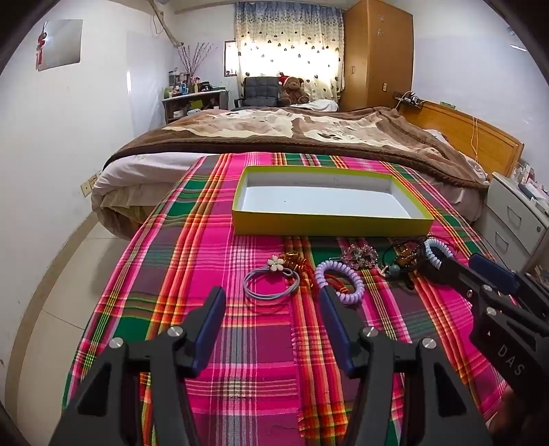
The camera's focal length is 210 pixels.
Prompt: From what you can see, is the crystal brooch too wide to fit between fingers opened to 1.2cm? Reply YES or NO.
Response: YES.

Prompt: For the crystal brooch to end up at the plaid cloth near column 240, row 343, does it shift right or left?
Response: Left.

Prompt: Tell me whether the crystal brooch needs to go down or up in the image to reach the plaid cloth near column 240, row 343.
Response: Down.

